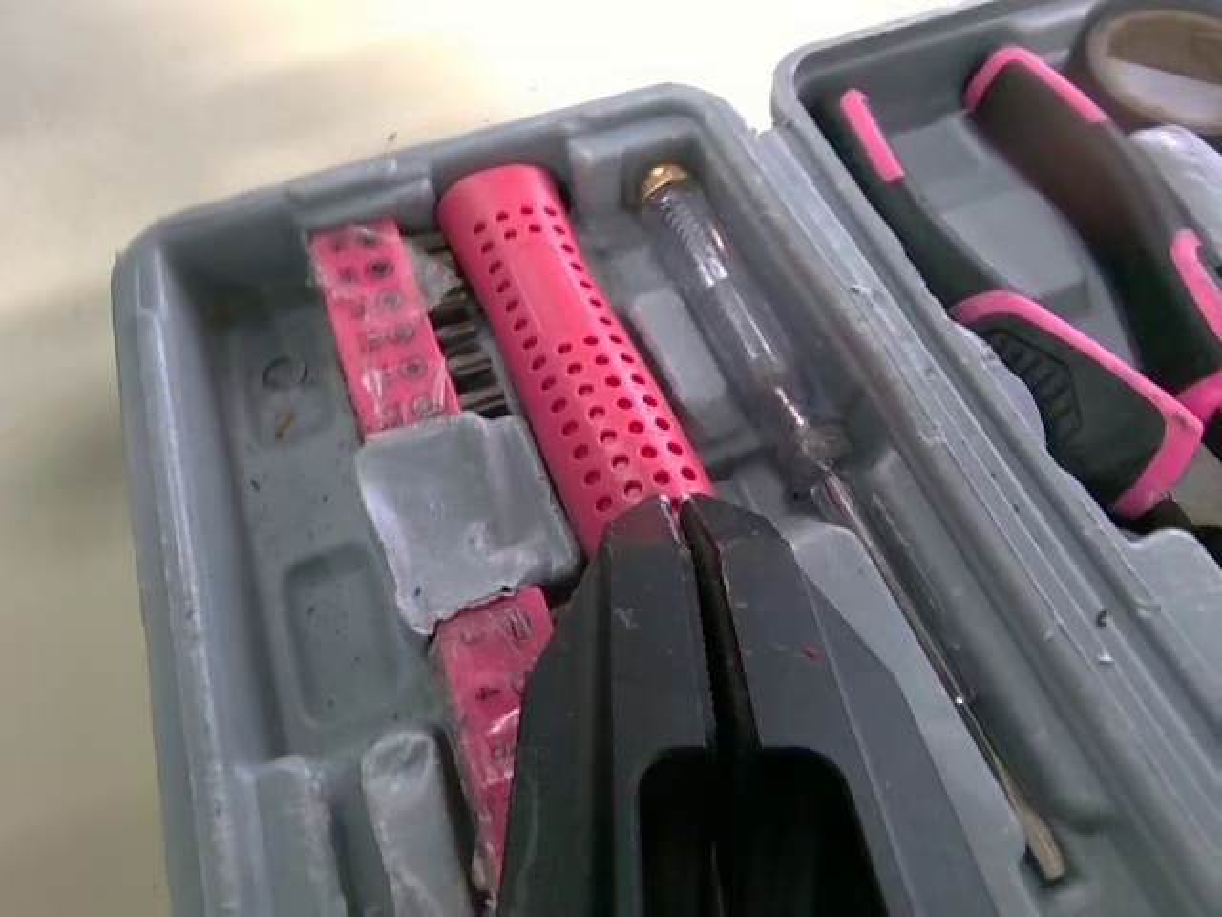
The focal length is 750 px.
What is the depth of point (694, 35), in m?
0.18
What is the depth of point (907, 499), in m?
0.11
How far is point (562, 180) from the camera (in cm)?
14.6
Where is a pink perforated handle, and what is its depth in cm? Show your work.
Position in the image: (573, 383)
Edge pixels: (510, 376), (617, 320)
Size in pixels = √((617 − 510)² + (376 − 320)²) = 121 px
Real size ≈ 2.0 cm
Depth = focal length × real size / size in pixels = 750 × 2.0 / 121 = 12.4 cm
